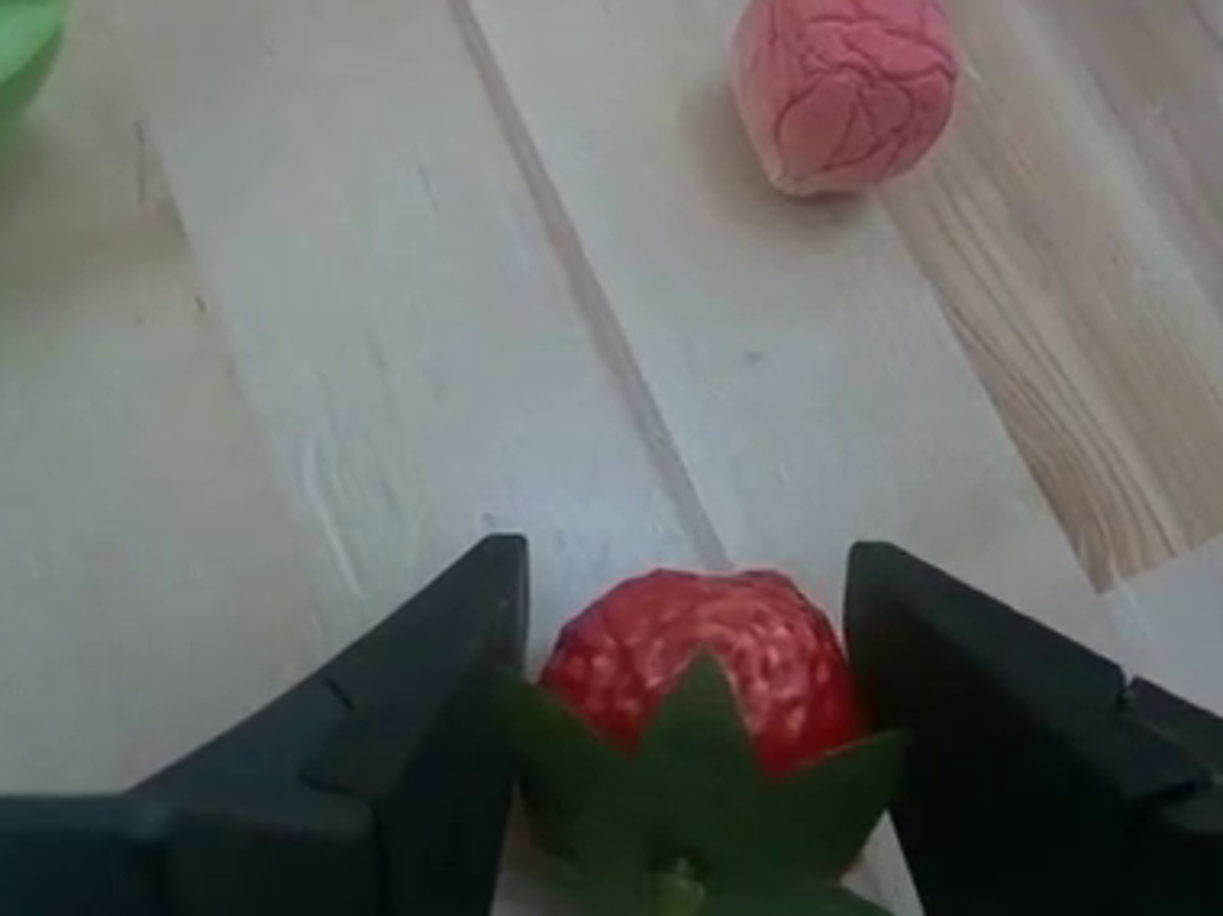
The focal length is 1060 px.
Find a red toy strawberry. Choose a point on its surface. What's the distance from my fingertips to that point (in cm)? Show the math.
Where the fingertips would meet: pixel (691, 582), depth ≈ 10.9 cm
Red toy strawberry: pixel (708, 782), depth ≈ 8.5 cm
Ahead = object depth − fingertip depth = 8.5 − 10.9 = -2.4 cm
Right of the fingertips ≈ -0.1 cm
Down from the fingertips ≈ 1.2 cm
Distance = √(ahead² + right² + down²) = √((-2.4)² + (-0.1)² + 1.2²) = 2.7 cm
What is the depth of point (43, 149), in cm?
11.7
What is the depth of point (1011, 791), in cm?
7.3
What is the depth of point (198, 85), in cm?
12.5
